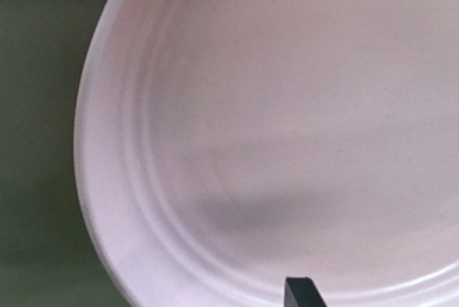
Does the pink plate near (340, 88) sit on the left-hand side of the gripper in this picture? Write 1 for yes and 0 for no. 0
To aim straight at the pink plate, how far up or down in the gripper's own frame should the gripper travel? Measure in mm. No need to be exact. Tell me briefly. Around 61 millimetres up, I think.
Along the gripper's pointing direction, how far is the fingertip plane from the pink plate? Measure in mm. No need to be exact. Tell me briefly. Something like 9 millimetres.
